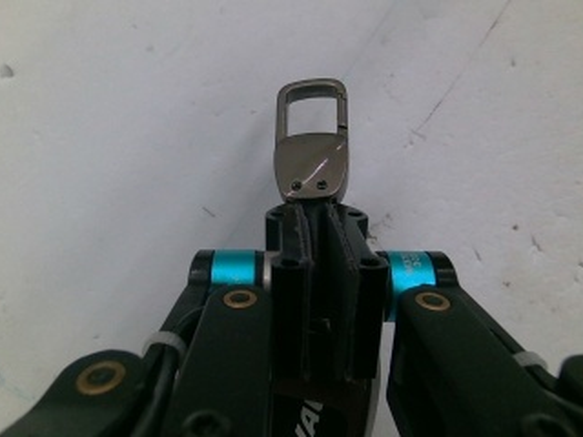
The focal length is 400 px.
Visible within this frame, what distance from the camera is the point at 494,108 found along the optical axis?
14.8 cm

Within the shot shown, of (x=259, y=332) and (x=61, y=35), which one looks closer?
(x=259, y=332)

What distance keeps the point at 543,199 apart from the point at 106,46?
0.574 ft

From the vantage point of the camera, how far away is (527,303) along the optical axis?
13.8 centimetres

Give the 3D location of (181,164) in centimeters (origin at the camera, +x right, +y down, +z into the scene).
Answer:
(-4.1, -2.0, 14.6)

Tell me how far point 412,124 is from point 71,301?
140 mm

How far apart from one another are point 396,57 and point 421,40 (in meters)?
0.012

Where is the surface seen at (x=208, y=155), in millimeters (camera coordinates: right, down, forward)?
(-31, -23, 147)

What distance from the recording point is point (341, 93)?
5.02 inches

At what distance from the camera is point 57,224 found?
0.143 meters

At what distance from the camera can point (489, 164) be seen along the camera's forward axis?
145 millimetres

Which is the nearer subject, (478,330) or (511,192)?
(478,330)

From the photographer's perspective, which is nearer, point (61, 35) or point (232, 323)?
point (232, 323)

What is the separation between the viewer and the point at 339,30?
0.504 feet

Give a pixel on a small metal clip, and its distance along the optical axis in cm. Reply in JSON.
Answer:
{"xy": [308, 150], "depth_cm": 11.9}

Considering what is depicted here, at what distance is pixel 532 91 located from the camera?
0.490 feet

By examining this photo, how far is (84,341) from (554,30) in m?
0.209

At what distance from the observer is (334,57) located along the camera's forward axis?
152mm
